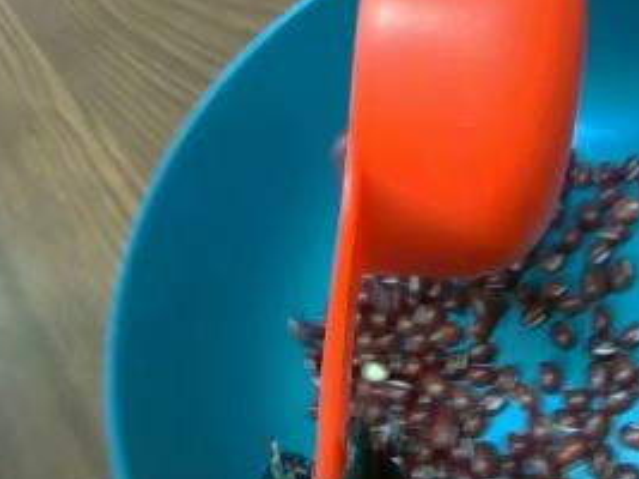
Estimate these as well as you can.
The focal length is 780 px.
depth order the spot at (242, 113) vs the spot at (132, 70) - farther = the spot at (132, 70)
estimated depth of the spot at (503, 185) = 10 centimeters
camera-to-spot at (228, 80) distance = 19 centimeters
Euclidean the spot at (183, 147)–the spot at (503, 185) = 11 centimeters
